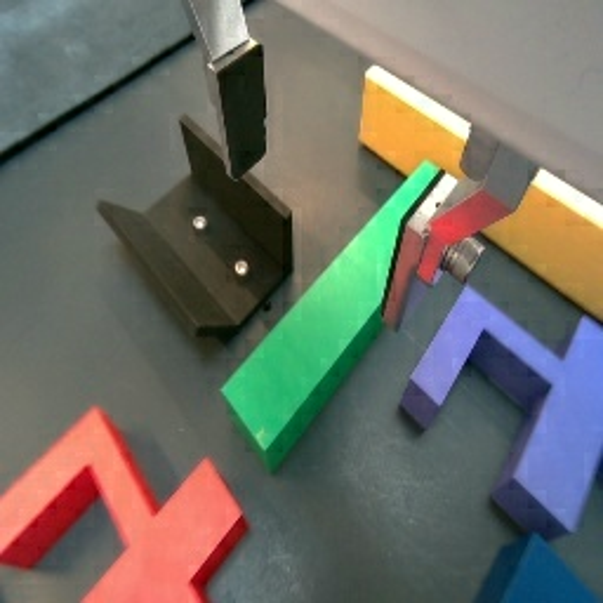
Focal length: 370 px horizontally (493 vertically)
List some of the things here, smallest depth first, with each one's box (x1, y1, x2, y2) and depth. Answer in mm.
- red plastic block: [0, 407, 247, 603]; 175 mm
- purple plastic block: [400, 287, 603, 539]; 184 mm
- green rectangular block: [221, 163, 440, 471]; 204 mm
- yellow rectangular block: [360, 66, 603, 320]; 245 mm
- black metal bracket: [99, 115, 292, 337]; 286 mm

